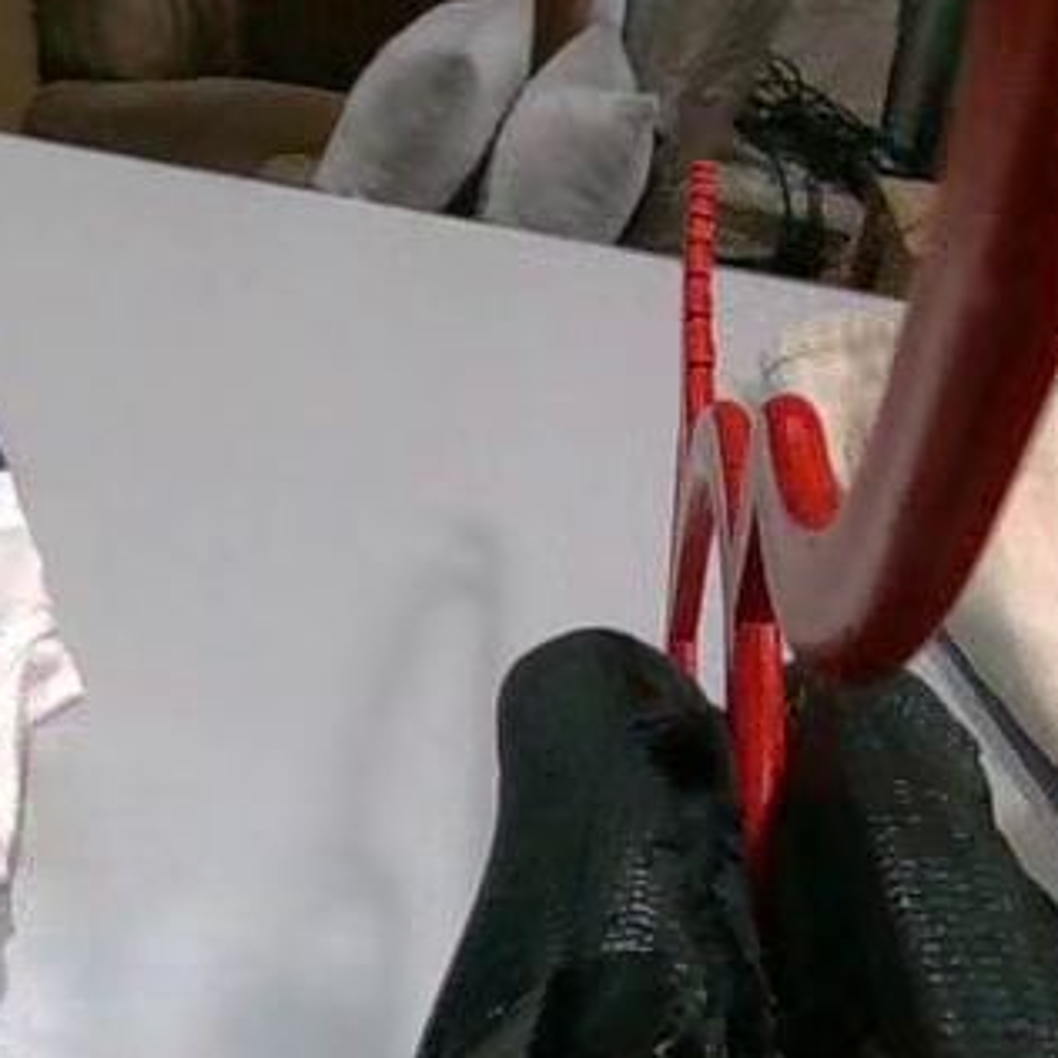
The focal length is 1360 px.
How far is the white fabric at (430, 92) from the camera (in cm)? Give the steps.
Real size ≈ 12.3 cm
Opposite edges: (374, 62), (498, 128)
Size in the image = √((498 − 374)² + (128 − 62)²) = 140 px
Depth = focal length × real size ÷ size in the image = 1360 × 12.3 ÷ 140 = 119.5 cm
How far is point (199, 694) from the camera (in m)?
0.301
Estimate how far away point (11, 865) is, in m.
0.250
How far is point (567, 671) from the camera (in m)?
0.085
